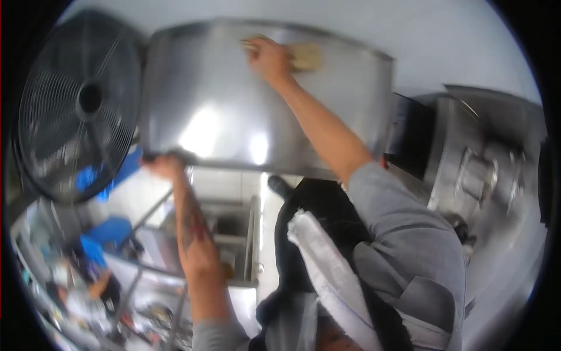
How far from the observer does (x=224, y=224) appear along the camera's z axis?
1244 millimetres

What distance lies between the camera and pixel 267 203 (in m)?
3.55

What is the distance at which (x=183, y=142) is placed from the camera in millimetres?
473

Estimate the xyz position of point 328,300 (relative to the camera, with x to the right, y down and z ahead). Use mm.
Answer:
(55, 132, 162)

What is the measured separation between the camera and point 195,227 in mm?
345

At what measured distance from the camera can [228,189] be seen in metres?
1.27

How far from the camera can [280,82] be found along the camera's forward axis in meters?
0.36

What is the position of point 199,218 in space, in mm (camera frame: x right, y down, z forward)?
(-180, 83, 369)

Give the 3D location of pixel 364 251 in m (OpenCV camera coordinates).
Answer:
(0.120, 0.099, 0.221)

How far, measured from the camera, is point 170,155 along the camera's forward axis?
387mm

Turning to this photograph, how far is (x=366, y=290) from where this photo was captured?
15.2 centimetres

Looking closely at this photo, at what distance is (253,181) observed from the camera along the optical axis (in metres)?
1.37

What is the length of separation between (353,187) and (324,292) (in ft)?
0.60
